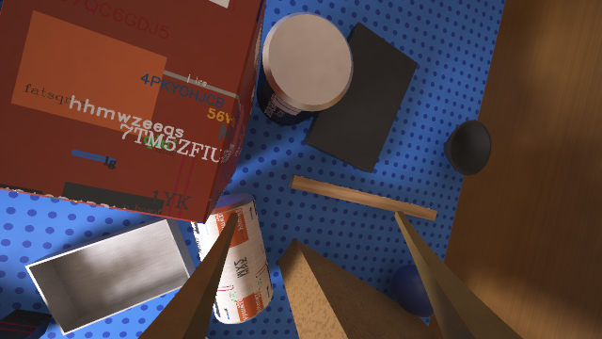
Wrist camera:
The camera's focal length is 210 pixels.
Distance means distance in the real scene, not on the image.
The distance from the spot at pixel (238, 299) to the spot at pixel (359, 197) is 18.9 cm.
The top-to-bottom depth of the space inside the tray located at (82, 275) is 2.0 cm.
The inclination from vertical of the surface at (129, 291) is 89°.
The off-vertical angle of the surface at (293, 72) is 90°.
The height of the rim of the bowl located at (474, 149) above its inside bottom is 2.9 cm.
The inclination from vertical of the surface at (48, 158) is 90°.
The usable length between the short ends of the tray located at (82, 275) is 12.1 cm.
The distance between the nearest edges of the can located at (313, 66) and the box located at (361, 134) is 0.6 cm.
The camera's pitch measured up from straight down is 15°.
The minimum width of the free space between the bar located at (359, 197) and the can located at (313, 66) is 6.2 cm.
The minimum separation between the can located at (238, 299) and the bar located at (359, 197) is 5.0 cm.
